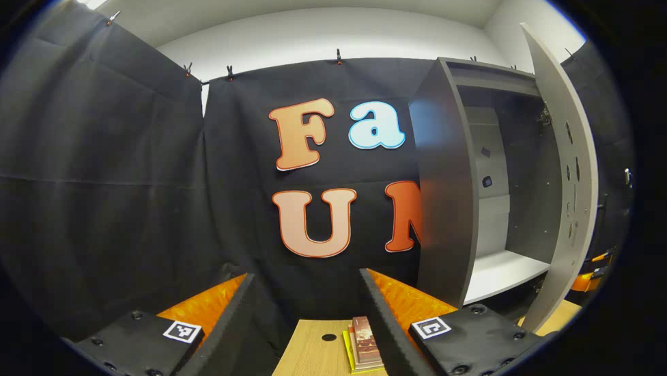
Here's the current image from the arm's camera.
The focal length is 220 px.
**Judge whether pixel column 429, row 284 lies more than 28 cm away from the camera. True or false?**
true

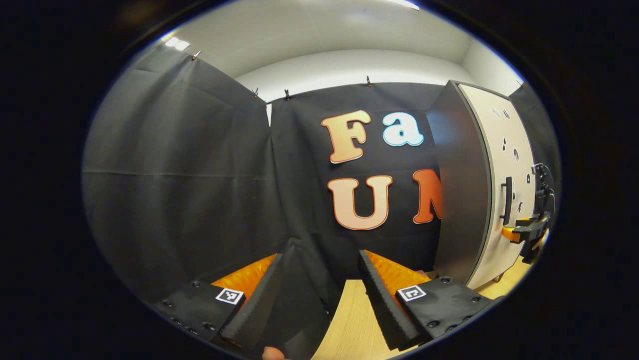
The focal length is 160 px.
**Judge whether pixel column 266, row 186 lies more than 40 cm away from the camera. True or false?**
true

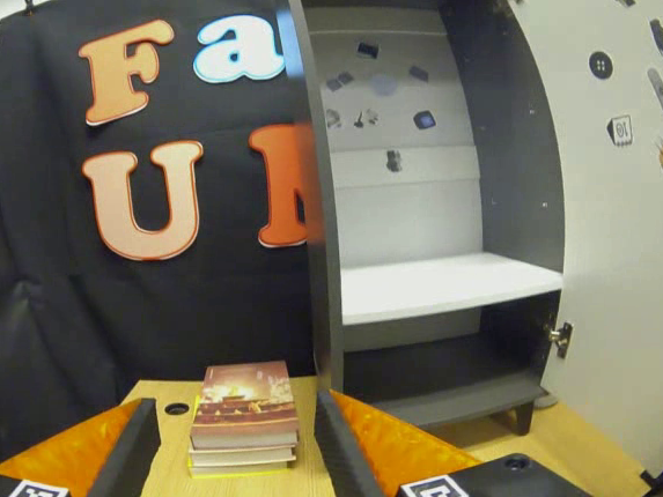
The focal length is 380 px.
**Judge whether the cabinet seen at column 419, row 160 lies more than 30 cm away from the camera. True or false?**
true

